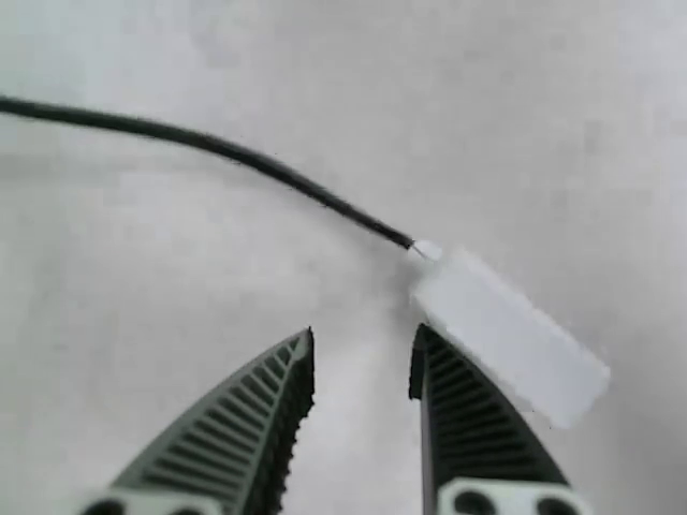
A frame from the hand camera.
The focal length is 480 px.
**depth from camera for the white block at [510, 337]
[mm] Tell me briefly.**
Roughly 144 mm from the viewpoint.

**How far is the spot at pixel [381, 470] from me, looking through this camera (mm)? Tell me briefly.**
I'd say 159 mm.

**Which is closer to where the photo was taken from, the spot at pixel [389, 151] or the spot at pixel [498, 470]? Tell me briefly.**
The spot at pixel [498, 470], I think.

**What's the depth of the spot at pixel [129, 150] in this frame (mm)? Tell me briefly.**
140 mm, roughly.

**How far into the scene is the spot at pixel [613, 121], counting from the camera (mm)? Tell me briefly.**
Close to 130 mm.

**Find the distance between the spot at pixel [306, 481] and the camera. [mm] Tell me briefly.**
Maybe 162 mm.

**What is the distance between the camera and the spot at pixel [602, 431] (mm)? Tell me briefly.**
151 mm or so.

